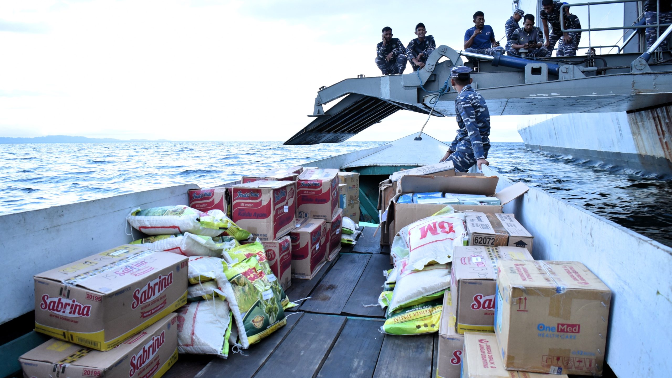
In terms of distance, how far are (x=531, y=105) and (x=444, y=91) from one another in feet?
5.15

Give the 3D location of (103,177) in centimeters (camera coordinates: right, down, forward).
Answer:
(-957, -46, 1541)

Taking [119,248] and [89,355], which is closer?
[89,355]

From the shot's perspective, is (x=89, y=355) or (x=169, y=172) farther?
(x=169, y=172)

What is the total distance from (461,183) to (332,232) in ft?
4.23

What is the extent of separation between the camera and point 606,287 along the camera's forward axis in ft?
4.57

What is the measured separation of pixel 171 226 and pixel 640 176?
11.3m

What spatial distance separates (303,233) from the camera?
121 inches

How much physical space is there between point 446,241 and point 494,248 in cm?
34

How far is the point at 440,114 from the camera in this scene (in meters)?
7.08

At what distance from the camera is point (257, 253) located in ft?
8.20

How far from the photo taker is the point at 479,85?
20.0 ft

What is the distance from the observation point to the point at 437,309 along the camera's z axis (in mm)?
2168

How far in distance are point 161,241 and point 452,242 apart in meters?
1.81

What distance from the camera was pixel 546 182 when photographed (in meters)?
9.28

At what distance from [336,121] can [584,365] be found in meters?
7.30

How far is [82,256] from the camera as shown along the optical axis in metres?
2.09

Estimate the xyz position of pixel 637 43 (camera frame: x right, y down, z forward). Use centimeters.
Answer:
(808, -391, 1002)

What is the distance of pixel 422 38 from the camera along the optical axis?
7.36 m

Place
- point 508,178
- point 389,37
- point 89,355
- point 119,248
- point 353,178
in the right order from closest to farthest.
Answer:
point 89,355, point 119,248, point 508,178, point 353,178, point 389,37

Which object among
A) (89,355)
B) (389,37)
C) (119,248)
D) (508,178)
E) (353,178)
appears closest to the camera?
(89,355)

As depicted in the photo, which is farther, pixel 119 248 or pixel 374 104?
pixel 374 104

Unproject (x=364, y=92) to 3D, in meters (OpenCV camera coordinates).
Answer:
(0.52, -1.75, 6.79)
